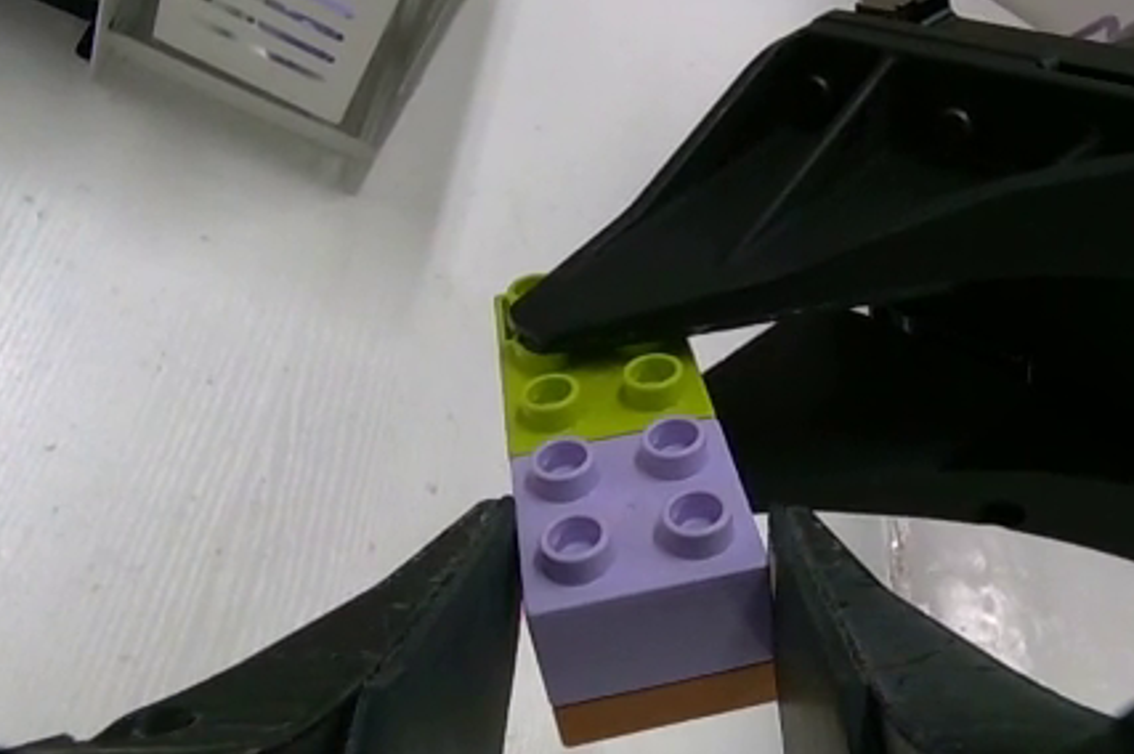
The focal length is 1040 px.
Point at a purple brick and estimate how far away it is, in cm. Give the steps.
Position in the image: (641, 545)
Edges: (616, 438), (665, 682)
Apparent span = sqrt((665 - 616)^2 + (682 - 438)^2) = 249 px
Actual span ≈ 3.6 cm
Depth = focal length * actual span / apparent span = 1040 * 3.6 / 249 = 15.0 cm
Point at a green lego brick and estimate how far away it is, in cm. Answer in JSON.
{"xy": [601, 396], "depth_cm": 16.4}
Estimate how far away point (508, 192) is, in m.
0.488
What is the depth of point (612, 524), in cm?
14.2
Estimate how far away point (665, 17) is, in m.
0.597
